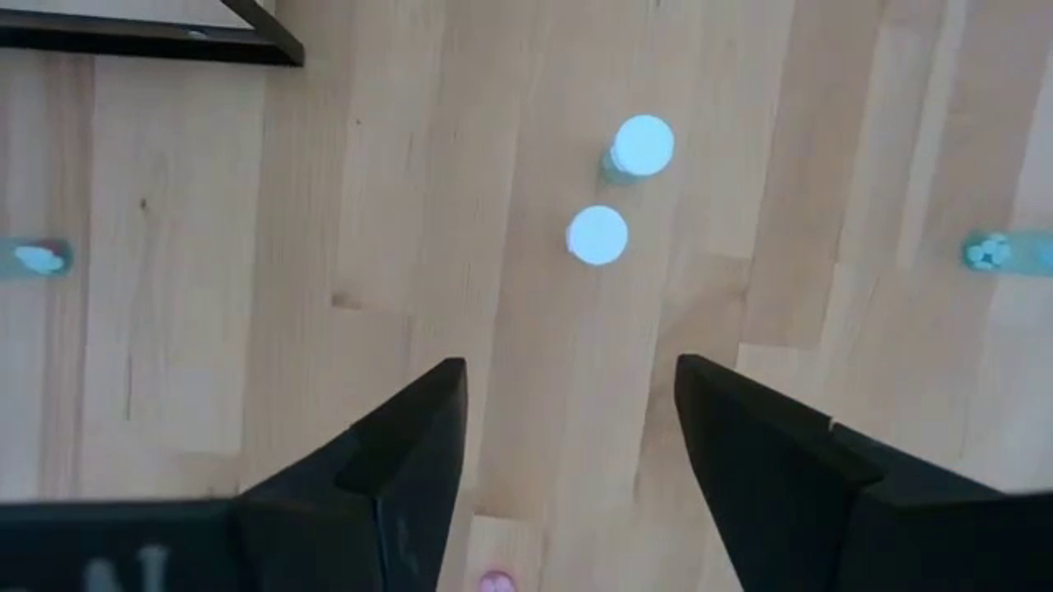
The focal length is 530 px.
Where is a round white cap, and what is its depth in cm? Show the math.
Position in the image: (598, 231)
Opposite edges: (577, 256), (619, 214)
Span in pixels = sqrt((619 - 577)**2 + (256 - 214)**2) = 59 px
Physical span ~ 2.6 cm
Depth = focal length * physical span / span in pixels = 530 * 2.6 / 59 = 23.4 cm
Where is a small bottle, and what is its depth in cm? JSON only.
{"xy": [35, 257], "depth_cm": 29.0}
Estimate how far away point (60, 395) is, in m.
0.312
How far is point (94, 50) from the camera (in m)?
0.282
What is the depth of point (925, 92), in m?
0.292
